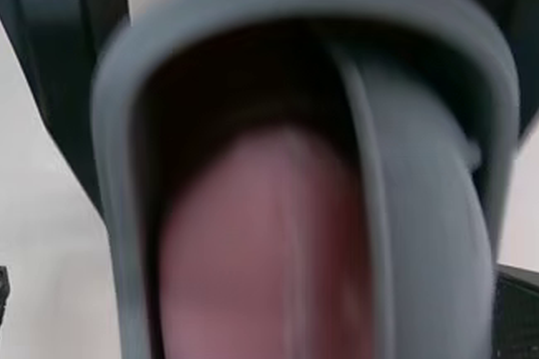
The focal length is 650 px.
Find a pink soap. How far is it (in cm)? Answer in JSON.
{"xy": [266, 280], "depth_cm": 6.0}
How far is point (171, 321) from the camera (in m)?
0.070
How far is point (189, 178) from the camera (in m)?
0.070
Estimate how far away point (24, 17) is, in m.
0.069
